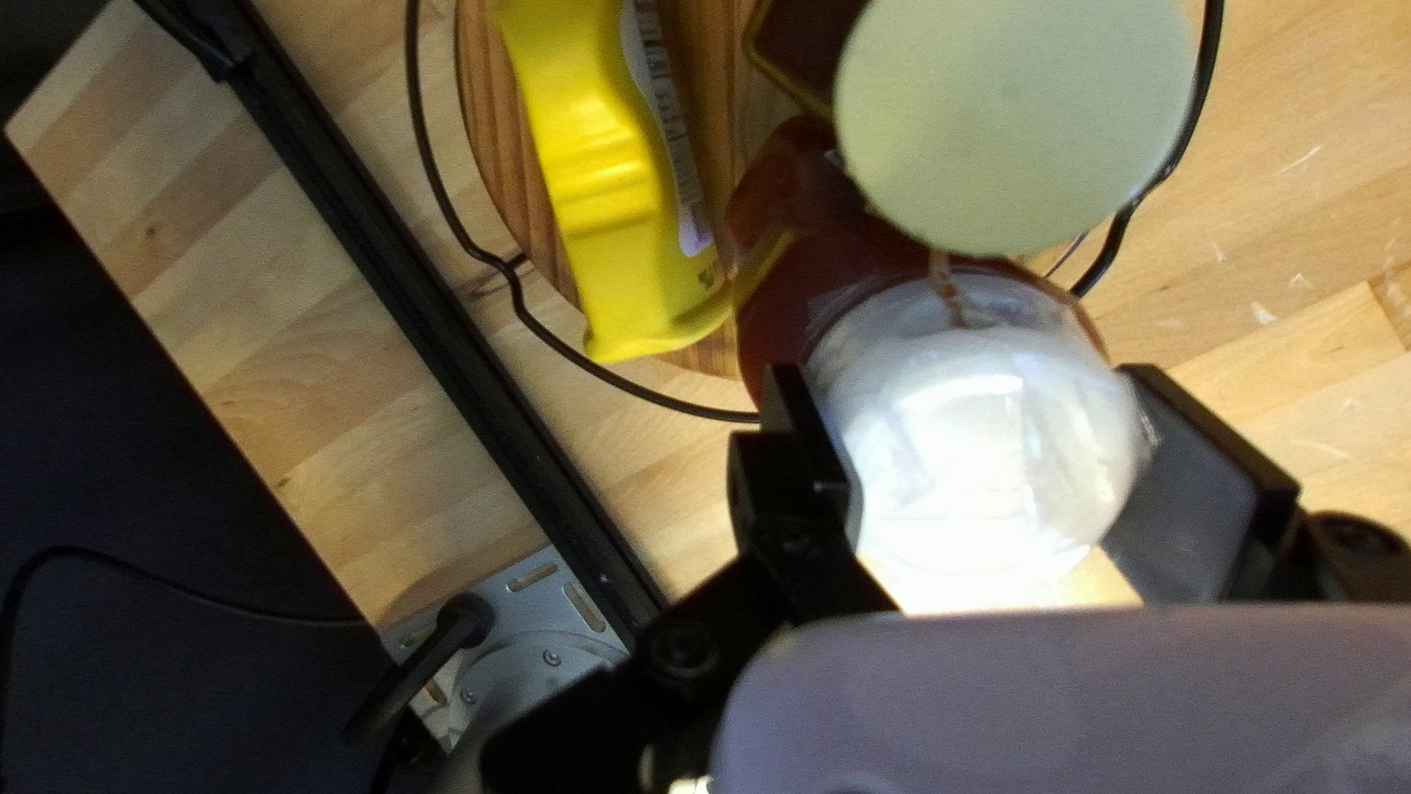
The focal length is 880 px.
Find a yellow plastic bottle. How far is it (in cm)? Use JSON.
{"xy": [592, 143], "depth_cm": 24.2}
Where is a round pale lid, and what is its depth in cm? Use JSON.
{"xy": [1011, 86], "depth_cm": 9.3}
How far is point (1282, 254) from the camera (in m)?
0.29
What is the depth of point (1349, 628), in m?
0.08
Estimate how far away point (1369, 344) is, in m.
0.29
